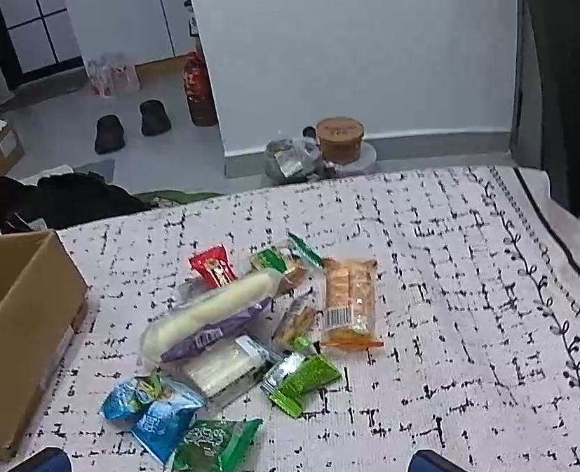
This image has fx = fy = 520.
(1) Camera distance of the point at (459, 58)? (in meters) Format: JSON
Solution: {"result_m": 1.460}
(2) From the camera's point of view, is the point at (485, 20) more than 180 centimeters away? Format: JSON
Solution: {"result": false}
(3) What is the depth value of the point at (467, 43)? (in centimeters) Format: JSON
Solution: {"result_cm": 143.1}
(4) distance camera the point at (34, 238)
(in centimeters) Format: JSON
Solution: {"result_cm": 46.9}
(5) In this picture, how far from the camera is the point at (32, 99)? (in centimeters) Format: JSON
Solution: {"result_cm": 278.7}
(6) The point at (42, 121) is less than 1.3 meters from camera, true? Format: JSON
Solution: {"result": false}
